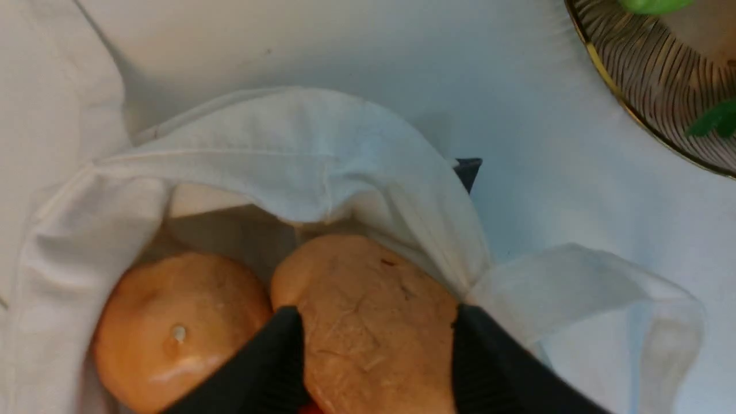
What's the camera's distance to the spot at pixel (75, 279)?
Approximately 16.3 cm.
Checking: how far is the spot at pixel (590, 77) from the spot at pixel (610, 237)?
Approximately 8.3 cm.
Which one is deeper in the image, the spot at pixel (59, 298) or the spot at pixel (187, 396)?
The spot at pixel (59, 298).
